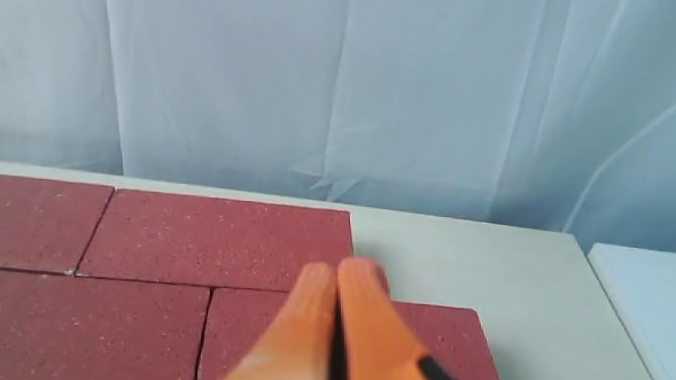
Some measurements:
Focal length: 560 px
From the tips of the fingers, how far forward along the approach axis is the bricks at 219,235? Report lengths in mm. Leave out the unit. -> 378
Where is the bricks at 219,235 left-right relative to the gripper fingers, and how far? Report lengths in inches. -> left by 4.4
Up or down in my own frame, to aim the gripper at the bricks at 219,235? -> down
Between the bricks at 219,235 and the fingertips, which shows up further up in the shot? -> the bricks at 219,235
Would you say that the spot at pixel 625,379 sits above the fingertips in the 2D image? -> no
